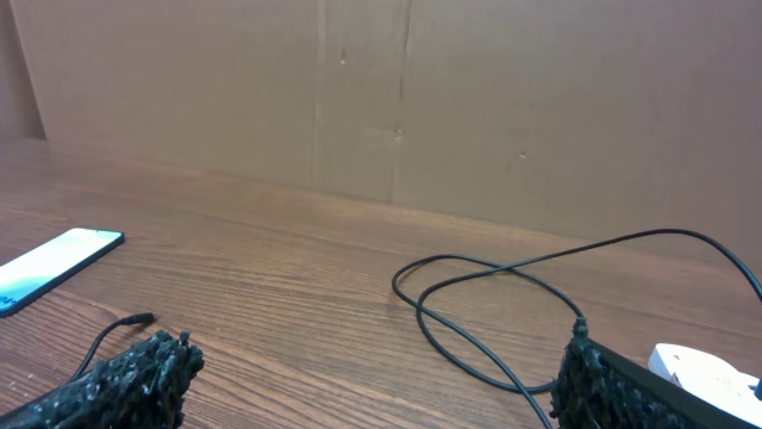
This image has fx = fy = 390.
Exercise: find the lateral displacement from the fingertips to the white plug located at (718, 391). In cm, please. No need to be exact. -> It comes to 23 cm to the right.
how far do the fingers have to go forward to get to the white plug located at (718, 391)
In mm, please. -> Roughly 119 mm.
